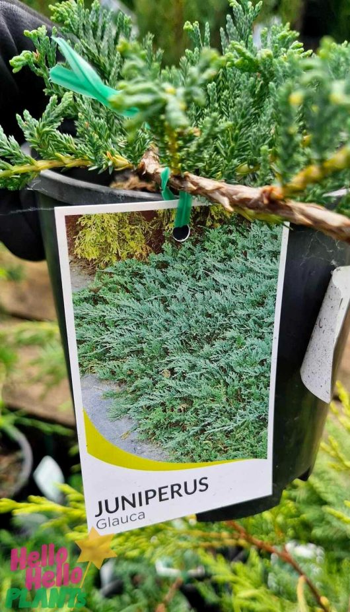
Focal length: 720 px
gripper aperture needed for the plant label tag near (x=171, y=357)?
About 8.3 cm, judging by the image.

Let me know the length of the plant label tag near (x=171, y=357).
12.7 cm.

